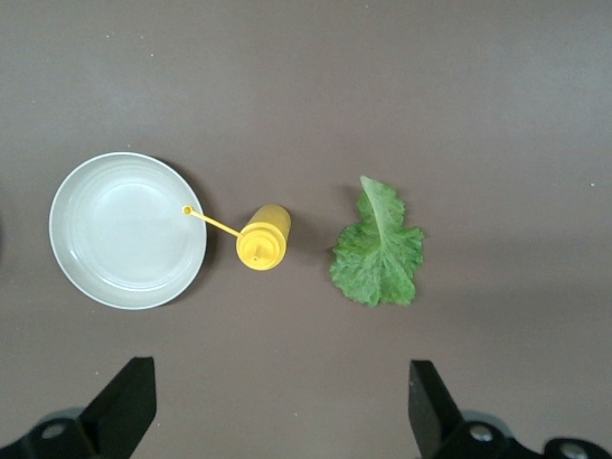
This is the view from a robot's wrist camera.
TCP advance needed to reach the green lettuce leaf at 380,252: 36.5 centimetres
the green lettuce leaf at 380,252 left or right of hand: right
